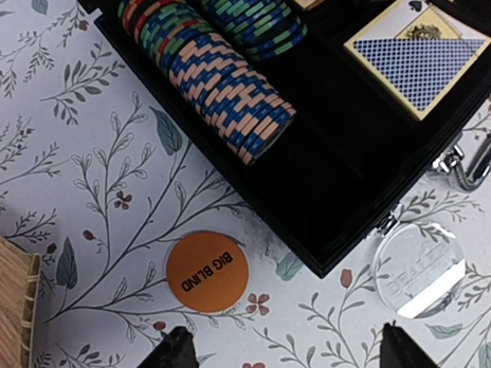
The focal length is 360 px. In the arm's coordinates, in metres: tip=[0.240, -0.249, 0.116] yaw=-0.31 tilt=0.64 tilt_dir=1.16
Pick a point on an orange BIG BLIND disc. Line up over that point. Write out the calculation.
Orange BIG BLIND disc: at (208, 273)
Going straight down, the gripper lands at: (274, 286)
Error right in the picture ~ -0.038 m
Error up in the picture ~ 0.008 m
Picture right, in the arm's axes = (cos(yaw), sin(yaw)) = (cos(-0.31), sin(-0.31)) = (0.952, -0.305)
Picture up, in the arm's axes = (-sin(yaw), cos(yaw)) = (0.305, 0.952)
Move = error right * picture right + error up * picture up = -0.038 * (0.952, -0.305) + 0.008 * (0.305, 0.952) = (-0.034, 0.019) m
Goal = tip + move = (0.240, -0.249) + (-0.034, 0.019) = (0.206, -0.230) m
Distance to move = sqrt((-0.034)**2 + 0.019**2) = 0.039 m
Lined up before the move (within 0.02 m)? 0.039 >= 0.02, so no
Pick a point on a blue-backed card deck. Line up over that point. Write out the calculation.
Blue-backed card deck: at (418, 51)
Going straight down, the gripper lands at: (274, 286)
Error right in the picture ~ 0.087 m
Error up in the picture ~ 0.139 m
Picture right, in the arm's axes = (cos(yaw), sin(yaw)) = (cos(-0.31), sin(-0.31)) = (0.952, -0.305)
Picture up, in the arm's axes = (-sin(yaw), cos(yaw)) = (0.305, 0.952)
Move = error right * picture right + error up * picture up = 0.087 * (0.952, -0.305) + 0.139 * (0.305, 0.952) = (0.125, 0.106) m
Goal = tip + move = (0.240, -0.249) + (0.125, 0.106) = (0.365, -0.143) m
Distance to move = sqrt(0.125**2 + 0.106**2) = 0.164 m
Lined up before the move (within 0.02 m)? 0.164 >= 0.02, so no
